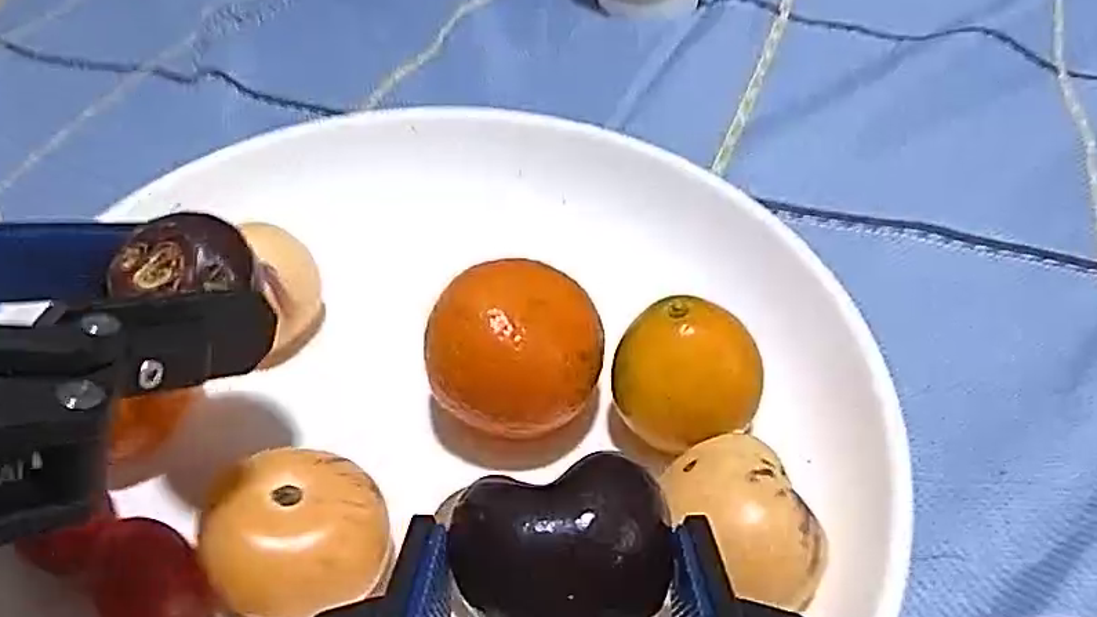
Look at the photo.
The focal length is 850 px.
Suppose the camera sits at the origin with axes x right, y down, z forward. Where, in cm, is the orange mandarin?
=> (-1.1, 0.5, 20.1)
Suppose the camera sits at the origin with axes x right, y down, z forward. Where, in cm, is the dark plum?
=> (0.0, 3.1, 11.3)
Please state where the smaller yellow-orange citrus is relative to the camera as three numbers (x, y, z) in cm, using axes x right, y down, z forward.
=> (2.9, 1.1, 19.5)
